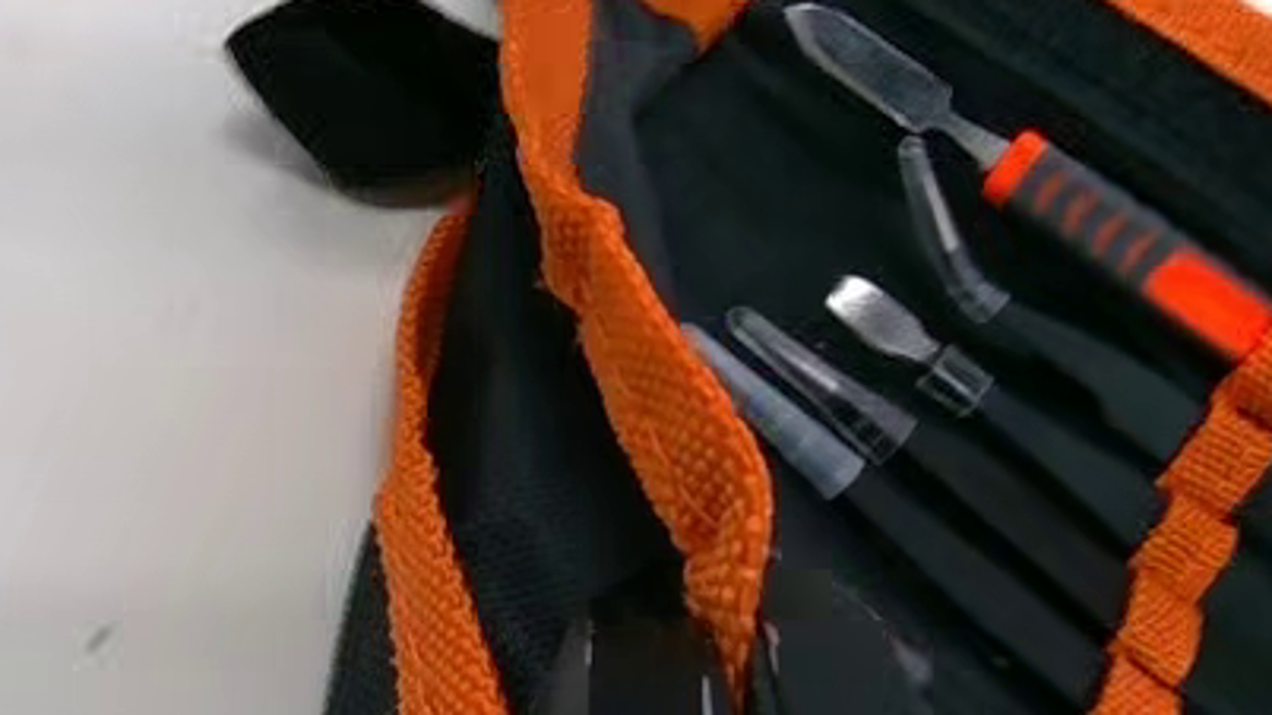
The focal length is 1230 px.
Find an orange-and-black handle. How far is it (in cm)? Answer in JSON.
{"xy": [1033, 185], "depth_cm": 15.9}
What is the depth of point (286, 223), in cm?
13.5
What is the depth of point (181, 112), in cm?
13.8
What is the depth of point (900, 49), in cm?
16.7
